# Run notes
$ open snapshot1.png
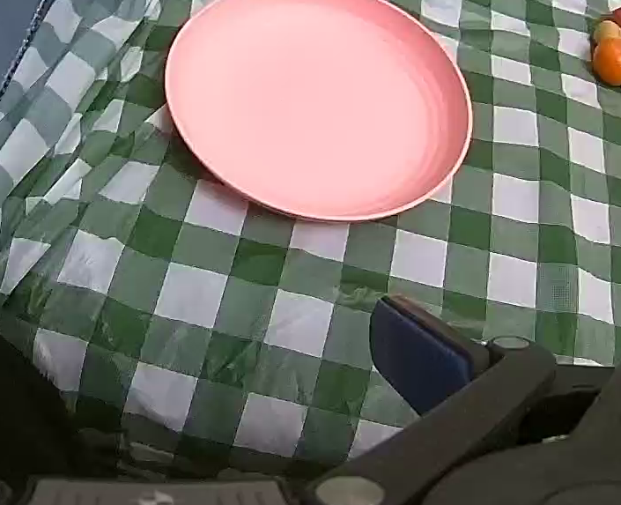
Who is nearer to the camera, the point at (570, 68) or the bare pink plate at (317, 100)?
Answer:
The bare pink plate at (317, 100).
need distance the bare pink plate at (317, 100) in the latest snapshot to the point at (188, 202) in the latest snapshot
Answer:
11cm.
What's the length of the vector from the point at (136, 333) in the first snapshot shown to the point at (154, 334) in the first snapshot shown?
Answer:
1cm.
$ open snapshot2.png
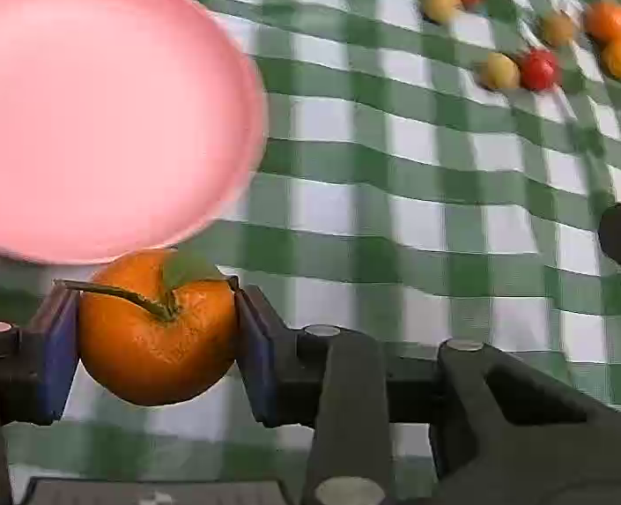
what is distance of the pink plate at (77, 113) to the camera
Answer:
34cm.
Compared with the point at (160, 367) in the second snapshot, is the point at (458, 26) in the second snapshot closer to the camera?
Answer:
Nope.
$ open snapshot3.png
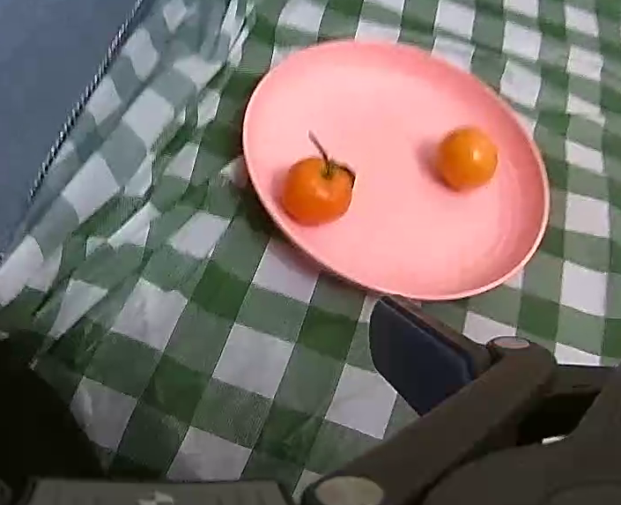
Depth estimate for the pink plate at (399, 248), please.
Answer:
38cm.
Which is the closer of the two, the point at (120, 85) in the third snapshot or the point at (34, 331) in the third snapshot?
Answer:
The point at (34, 331) in the third snapshot.
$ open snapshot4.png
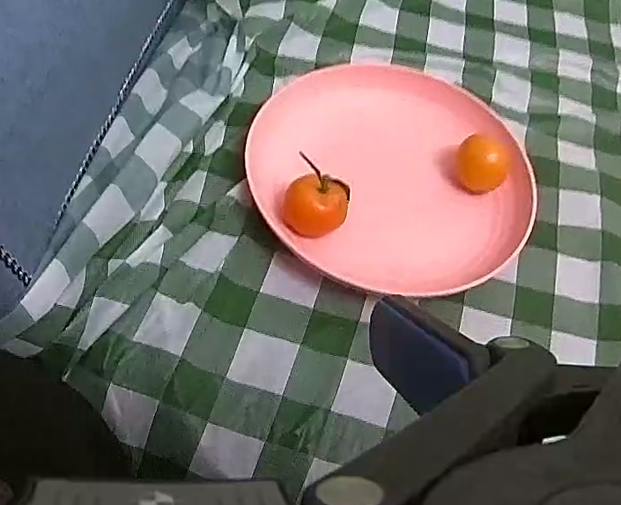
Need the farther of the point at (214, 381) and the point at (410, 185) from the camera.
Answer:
The point at (410, 185).
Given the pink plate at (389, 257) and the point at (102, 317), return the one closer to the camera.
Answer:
The point at (102, 317).
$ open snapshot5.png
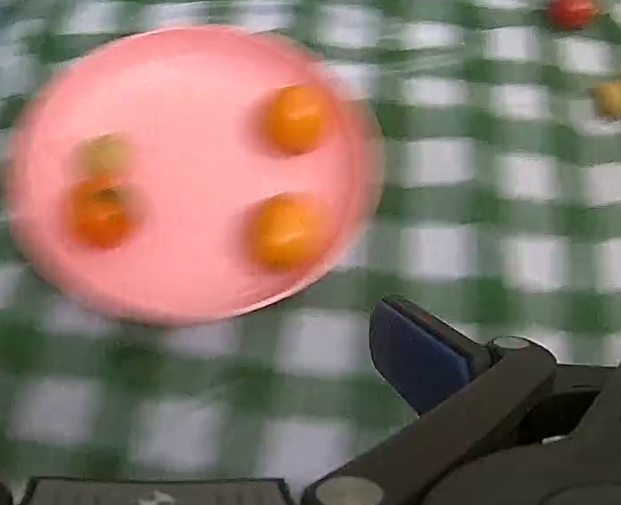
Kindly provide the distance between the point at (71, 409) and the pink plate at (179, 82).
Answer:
21cm.
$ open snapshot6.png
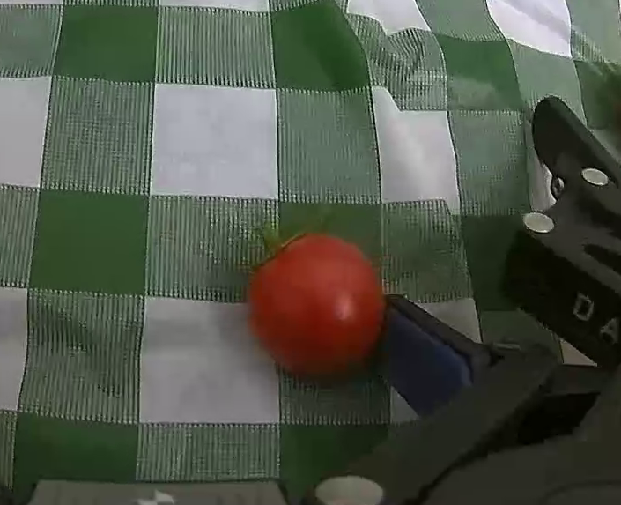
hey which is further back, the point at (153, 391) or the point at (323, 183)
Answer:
The point at (323, 183).
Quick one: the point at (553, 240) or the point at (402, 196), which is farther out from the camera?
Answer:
The point at (402, 196).
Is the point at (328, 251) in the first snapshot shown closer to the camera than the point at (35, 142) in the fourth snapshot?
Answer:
Nope.
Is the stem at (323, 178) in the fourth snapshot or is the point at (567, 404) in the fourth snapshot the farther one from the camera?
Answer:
The stem at (323, 178) in the fourth snapshot.
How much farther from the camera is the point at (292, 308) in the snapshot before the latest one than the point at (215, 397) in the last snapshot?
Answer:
19cm.
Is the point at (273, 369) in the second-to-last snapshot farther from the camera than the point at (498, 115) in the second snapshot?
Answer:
Nope.
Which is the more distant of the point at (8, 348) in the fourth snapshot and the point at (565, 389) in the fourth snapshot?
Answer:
The point at (8, 348) in the fourth snapshot.
